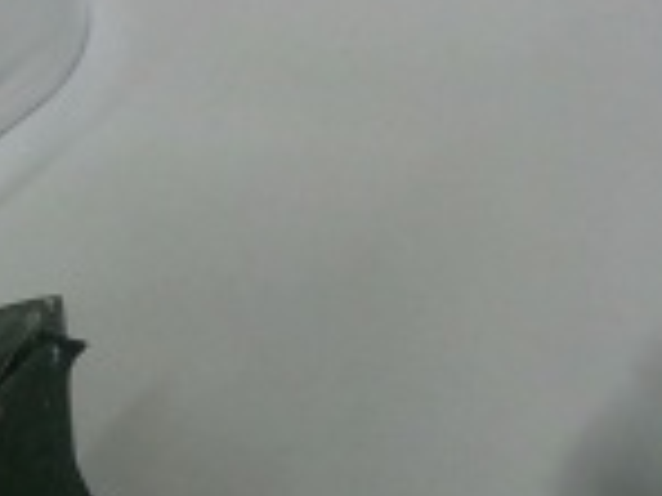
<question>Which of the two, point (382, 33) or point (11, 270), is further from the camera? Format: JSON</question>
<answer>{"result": "point (382, 33)"}</answer>
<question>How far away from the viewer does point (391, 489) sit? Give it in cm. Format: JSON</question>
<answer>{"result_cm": 11}</answer>
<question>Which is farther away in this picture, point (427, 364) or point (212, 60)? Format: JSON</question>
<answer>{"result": "point (212, 60)"}</answer>
